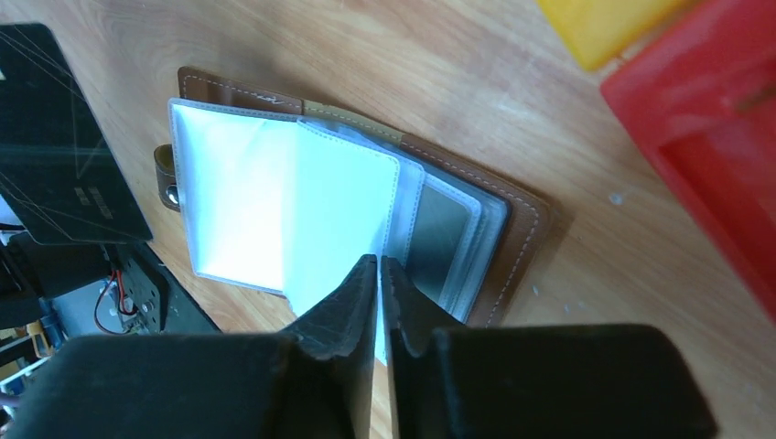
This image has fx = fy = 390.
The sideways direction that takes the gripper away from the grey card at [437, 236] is left.
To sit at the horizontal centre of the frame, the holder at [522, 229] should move left.
